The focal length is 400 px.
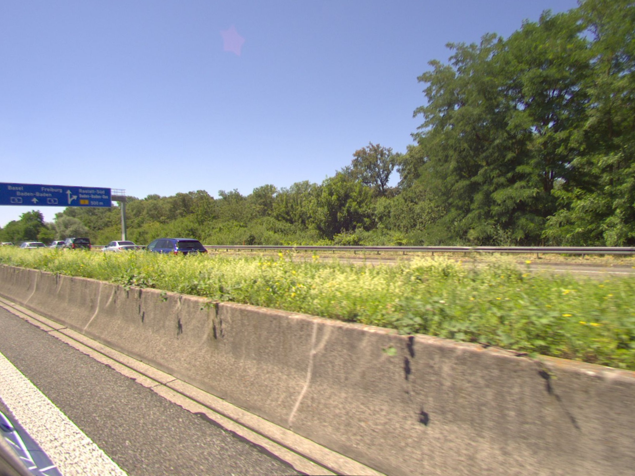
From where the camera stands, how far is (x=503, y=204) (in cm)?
2295

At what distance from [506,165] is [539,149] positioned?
2429 millimetres

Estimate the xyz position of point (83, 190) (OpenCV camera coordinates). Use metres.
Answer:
(-32.32, -6.46, 55.83)

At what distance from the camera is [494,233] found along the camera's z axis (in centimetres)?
2322

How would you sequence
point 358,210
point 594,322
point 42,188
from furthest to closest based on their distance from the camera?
point 42,188
point 358,210
point 594,322

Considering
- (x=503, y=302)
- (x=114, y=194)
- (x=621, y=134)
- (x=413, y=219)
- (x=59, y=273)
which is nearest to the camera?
(x=503, y=302)

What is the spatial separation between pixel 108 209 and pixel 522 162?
5474 cm

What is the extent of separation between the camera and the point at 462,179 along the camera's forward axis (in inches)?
978

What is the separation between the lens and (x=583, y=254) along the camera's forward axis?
60.3 ft

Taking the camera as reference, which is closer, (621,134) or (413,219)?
(621,134)

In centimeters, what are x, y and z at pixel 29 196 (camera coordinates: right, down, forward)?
(-3659, -520, 5161)

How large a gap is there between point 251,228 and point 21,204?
29668 mm

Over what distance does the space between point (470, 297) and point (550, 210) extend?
79.1ft

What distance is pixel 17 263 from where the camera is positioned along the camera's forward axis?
1132 cm

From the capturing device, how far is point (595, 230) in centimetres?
1918

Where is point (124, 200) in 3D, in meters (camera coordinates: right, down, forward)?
(-28.74, -5.52, 59.87)

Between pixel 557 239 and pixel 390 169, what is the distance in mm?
53610

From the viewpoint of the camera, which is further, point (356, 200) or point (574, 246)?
point (356, 200)

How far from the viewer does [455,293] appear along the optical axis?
3404mm

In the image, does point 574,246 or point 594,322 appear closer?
point 594,322

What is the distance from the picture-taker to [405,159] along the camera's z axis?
235 ft

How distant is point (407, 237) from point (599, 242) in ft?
39.2

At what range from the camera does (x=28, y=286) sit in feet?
31.9
